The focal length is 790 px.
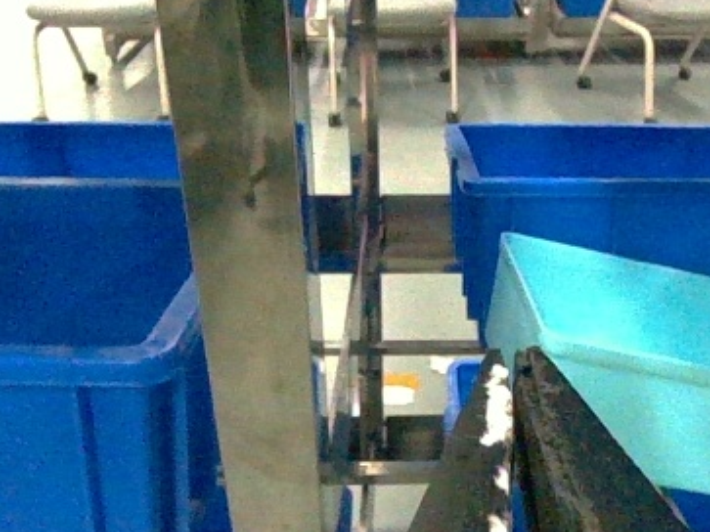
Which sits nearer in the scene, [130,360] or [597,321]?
[130,360]

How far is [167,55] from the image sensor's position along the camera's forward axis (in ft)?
0.744

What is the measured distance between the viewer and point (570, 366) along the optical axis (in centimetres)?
52.4

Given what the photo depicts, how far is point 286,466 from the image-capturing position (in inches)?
11.95

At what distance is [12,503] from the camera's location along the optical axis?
0.429m

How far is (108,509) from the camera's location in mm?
430

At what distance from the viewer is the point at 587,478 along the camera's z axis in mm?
74

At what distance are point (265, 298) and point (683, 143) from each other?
3.073 ft

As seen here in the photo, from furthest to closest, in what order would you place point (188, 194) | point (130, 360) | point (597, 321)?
point (597, 321) → point (130, 360) → point (188, 194)

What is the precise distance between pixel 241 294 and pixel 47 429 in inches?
7.71

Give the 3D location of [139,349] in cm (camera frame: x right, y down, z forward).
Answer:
(-10.4, 4.0, 40.5)

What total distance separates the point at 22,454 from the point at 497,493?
39.1 centimetres

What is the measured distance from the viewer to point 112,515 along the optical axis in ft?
1.417

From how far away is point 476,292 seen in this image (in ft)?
2.519

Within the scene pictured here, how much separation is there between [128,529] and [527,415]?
388 millimetres

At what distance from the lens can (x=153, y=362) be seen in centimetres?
39.4

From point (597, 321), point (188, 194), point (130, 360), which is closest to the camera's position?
point (188, 194)

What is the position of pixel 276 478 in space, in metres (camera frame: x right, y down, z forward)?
(-0.028, 0.078, 0.307)

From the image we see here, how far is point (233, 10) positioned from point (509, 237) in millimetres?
543

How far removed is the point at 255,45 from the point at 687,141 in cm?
96.0

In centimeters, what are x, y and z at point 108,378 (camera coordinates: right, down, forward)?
(-11.5, 5.2, 39.2)
